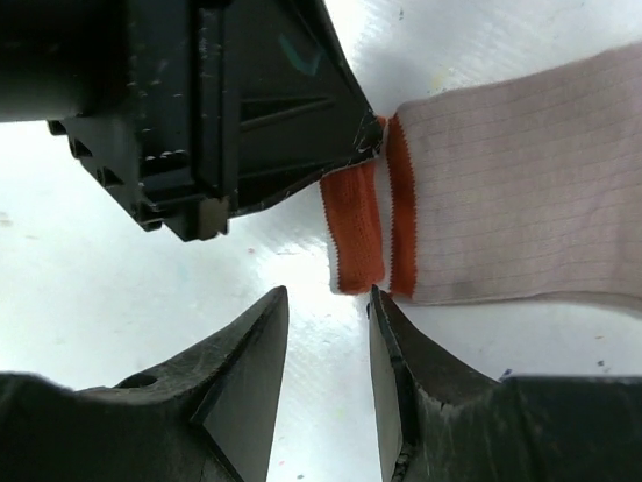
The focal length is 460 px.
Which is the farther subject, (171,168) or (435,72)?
(435,72)

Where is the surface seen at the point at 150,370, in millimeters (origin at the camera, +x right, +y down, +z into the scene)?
(-31, 24, 84)

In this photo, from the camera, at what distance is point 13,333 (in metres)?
0.255

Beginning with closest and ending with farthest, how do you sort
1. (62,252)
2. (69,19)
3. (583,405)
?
1. (583,405)
2. (69,19)
3. (62,252)

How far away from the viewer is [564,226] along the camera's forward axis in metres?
0.161

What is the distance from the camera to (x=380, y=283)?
0.184m

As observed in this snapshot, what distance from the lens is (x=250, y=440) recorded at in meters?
0.098

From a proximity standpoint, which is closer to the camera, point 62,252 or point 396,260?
point 396,260

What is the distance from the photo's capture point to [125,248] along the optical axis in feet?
0.751

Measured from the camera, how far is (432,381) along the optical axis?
0.075m

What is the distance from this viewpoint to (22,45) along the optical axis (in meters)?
0.076

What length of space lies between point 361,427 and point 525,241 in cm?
10.0

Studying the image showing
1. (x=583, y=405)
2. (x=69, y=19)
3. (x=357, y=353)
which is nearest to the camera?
(x=583, y=405)

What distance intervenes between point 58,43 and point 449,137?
0.444 ft

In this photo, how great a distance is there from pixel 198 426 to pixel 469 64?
16.2 cm

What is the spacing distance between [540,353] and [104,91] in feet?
0.525

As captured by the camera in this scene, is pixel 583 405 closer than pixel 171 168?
Yes

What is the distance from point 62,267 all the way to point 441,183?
0.197m

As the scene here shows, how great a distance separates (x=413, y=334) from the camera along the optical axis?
10.2cm

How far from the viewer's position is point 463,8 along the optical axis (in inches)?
6.85

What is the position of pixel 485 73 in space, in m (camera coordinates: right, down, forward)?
(0.063, -0.064, 0.171)

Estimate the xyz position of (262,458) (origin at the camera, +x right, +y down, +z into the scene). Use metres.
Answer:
(-0.014, 0.053, 0.111)

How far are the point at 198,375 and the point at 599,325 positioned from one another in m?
0.144
